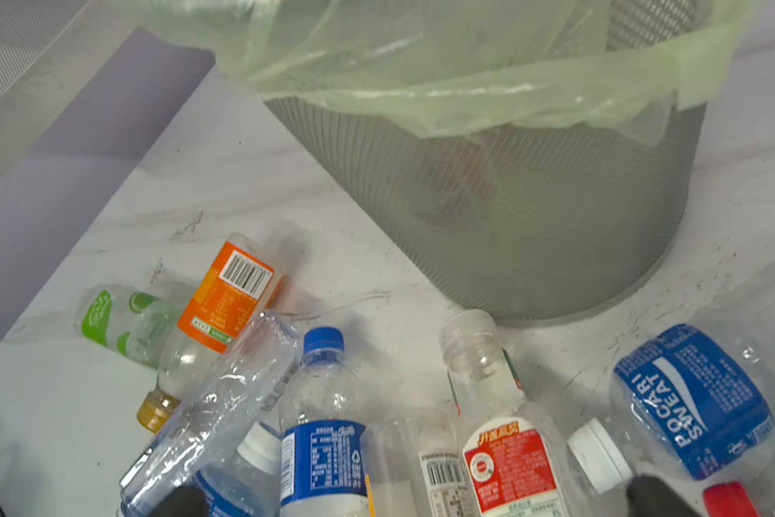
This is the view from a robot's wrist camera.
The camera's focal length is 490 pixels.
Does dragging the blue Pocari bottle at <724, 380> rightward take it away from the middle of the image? Yes
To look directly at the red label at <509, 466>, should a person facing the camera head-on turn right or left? Left
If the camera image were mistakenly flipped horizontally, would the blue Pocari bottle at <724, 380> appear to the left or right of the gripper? Left
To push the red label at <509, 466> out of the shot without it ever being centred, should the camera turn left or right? Left
